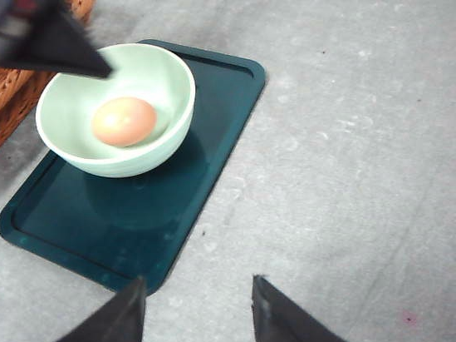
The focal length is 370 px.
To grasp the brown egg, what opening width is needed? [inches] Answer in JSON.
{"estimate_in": 2.3}
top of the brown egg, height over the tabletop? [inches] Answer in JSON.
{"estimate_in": 1.6}
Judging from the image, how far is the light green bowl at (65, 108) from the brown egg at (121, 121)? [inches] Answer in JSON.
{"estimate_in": 2.1}
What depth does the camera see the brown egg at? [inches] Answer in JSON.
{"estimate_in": 13.0}
